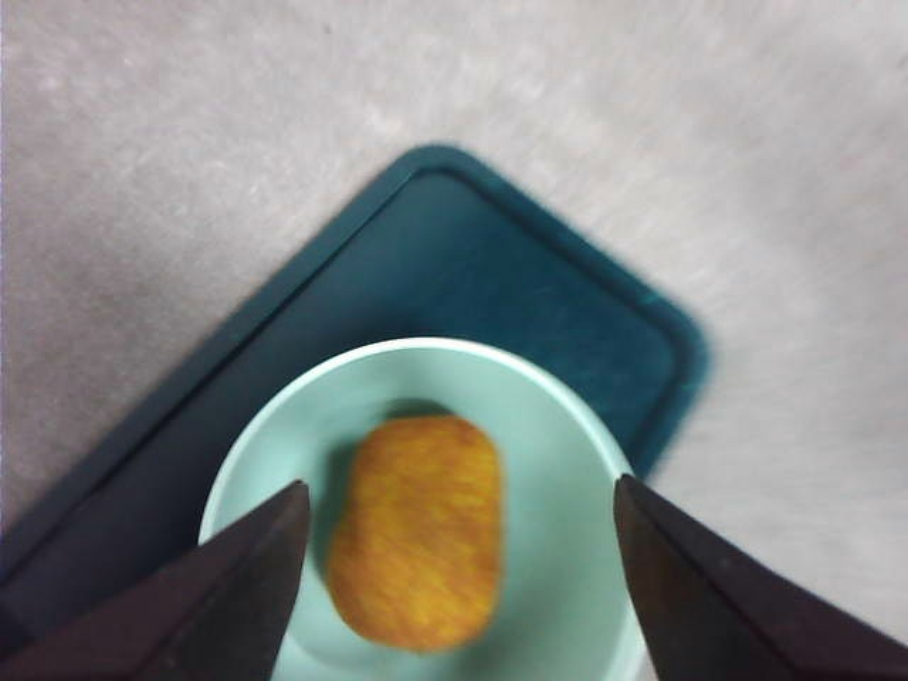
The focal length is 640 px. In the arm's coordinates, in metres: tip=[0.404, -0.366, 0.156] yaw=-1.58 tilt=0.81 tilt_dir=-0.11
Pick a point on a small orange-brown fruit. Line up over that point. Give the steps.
Small orange-brown fruit: pixel (416, 529)
Going straight down, the gripper lands at: (443, 548)
Offset right in the picture ≈ -0.008 m
Offset up in the picture ≈ 0.005 m
Picture right, in the arm's axes = (cos(yaw), sin(yaw)) = (cos(-1.58), sin(-1.58)) = (-0.009, -1.000)
Picture up, in the arm's axes = (-sin(yaw), cos(yaw)) = (1.000, -0.009)
Move = offset right × picture right + offset up × picture up = -0.008 × (-0.009, -1.000) + 0.005 × (1.000, -0.009) = (0.005, 0.008) m
Goal = tip + move = (0.404, -0.366) + (0.005, 0.008) = (0.409, -0.358) m
Length of the move = √(0.005² + 0.008²) = 0.009 m
Lined up before moving (within 0.02 m)? 0.009 < 0.02, so yes
